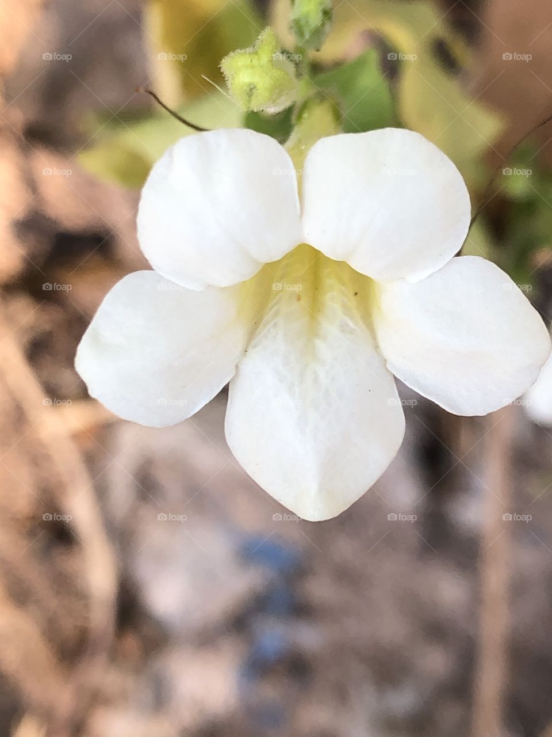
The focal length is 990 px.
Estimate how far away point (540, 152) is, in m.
0.087
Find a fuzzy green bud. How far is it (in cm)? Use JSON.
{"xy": [261, 76], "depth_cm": 6.1}
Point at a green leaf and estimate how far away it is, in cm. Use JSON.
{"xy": [152, 139], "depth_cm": 8.1}
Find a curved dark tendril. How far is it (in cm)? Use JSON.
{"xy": [173, 112], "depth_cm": 7.8}
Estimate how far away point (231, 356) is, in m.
0.067
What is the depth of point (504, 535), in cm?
9.9
